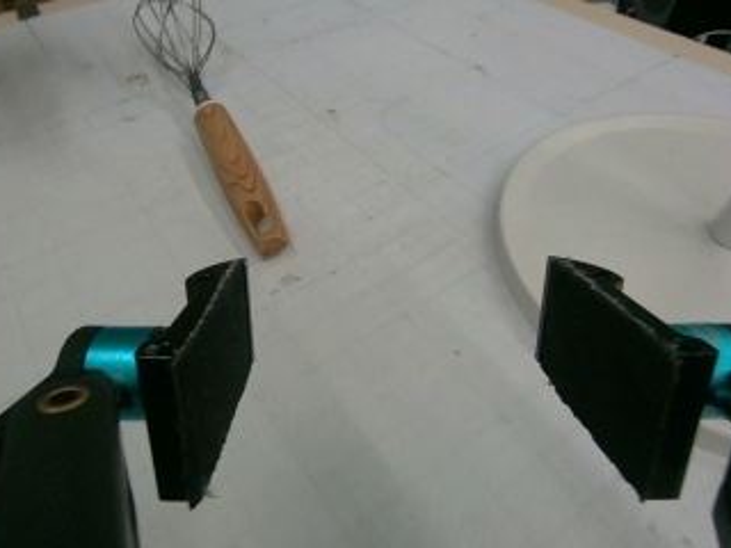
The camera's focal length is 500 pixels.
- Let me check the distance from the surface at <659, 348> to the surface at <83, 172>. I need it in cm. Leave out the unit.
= 31
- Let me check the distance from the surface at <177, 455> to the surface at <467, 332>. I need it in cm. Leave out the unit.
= 16
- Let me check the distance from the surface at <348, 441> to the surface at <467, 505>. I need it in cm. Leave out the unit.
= 5
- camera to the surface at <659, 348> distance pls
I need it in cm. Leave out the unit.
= 7
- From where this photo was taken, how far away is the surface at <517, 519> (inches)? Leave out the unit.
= 6
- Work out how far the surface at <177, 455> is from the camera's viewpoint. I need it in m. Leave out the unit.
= 0.07
